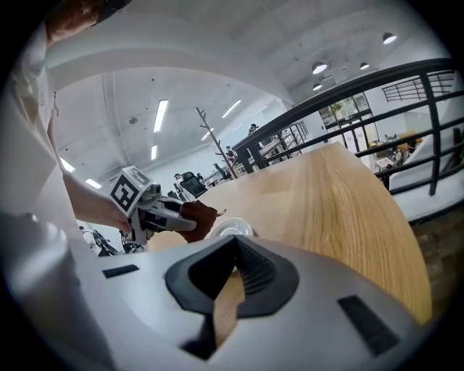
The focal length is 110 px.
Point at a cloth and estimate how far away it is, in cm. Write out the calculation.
Pixel: (201, 217)
Opposite edges: (180, 212), (210, 231)
Size in the image = sqrt((210 - 180)^2 + (231 - 212)^2) = 36 px
Physical size ≈ 7.4 cm
Distance = focal length * physical size / size in the image = 110 * 7.4 / 36 = 22.6 cm
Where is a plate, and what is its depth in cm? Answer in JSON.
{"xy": [232, 230], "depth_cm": 28.6}
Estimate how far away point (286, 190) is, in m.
0.329
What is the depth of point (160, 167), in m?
4.616
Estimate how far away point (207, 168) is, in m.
5.625
